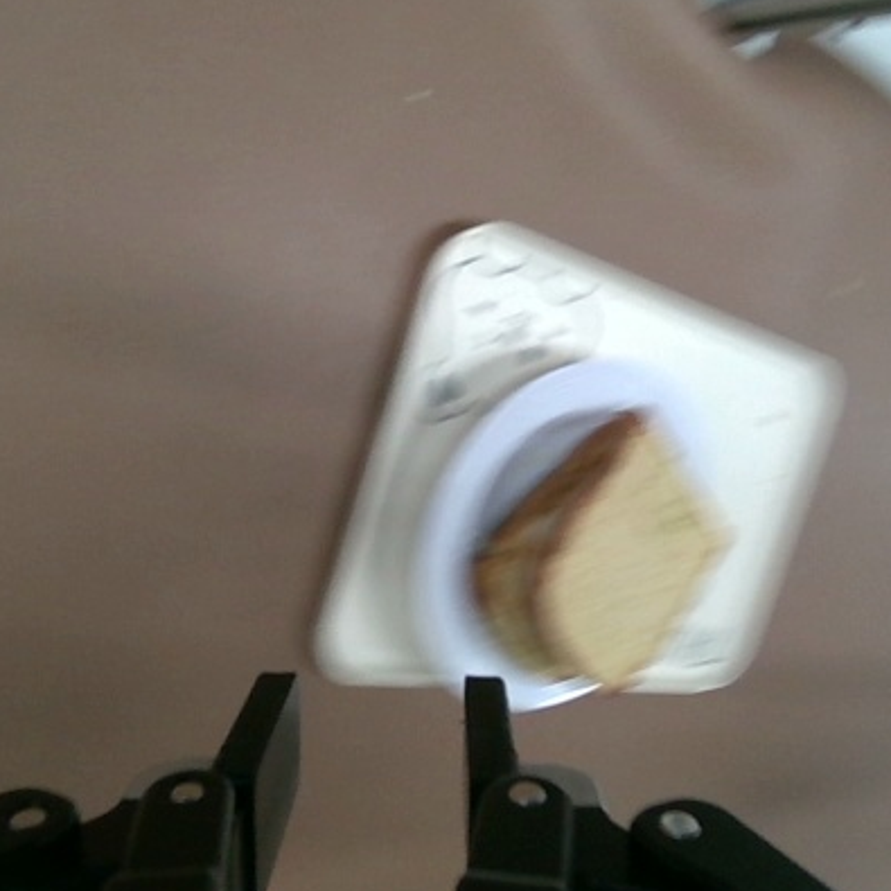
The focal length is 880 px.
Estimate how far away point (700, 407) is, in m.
0.607
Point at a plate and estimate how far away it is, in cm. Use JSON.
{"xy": [535, 427], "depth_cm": 53.6}
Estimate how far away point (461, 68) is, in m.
0.453
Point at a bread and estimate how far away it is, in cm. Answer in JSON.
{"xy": [587, 580], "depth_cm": 49.4}
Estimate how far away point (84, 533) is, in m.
0.408
